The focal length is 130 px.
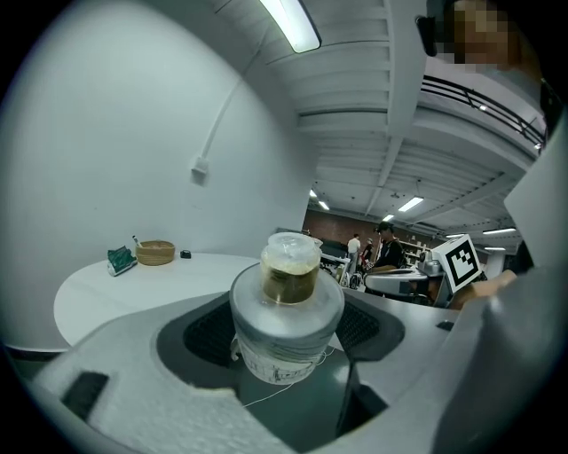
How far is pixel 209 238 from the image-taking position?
0.936 m

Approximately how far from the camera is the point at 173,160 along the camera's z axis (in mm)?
593

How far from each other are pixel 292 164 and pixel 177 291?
1736mm

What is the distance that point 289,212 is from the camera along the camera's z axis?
1.888 m

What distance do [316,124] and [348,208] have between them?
3.498m

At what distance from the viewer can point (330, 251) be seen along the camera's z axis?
3855 mm

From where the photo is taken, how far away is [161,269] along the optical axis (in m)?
0.510

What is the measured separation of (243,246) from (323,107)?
1.882 meters

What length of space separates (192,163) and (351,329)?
99.3cm

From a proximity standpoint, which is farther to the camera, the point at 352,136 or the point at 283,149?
the point at 352,136

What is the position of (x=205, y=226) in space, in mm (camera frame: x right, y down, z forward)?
(-565, 3, 883)

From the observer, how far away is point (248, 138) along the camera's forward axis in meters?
1.000

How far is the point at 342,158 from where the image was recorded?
2290 mm

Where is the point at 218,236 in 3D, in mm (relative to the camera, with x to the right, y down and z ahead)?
(-519, 81, 1002)

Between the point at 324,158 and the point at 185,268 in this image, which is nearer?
the point at 185,268

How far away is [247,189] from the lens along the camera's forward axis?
1.144 m

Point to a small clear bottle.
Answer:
(286, 315)
